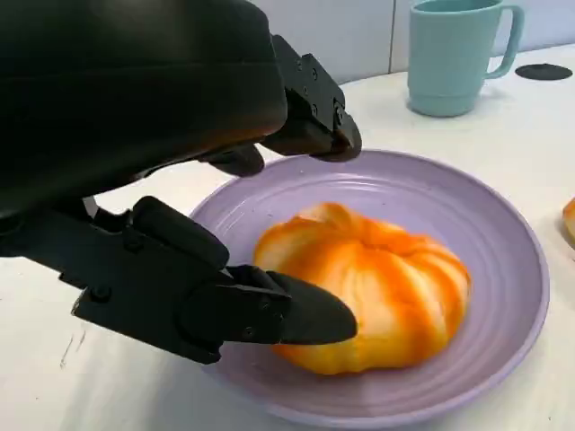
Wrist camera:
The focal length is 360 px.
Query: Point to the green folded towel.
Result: Not found.
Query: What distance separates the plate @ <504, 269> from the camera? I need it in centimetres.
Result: Approximately 17.6 cm.
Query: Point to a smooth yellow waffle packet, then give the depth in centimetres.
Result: Smooth yellow waffle packet not visible.
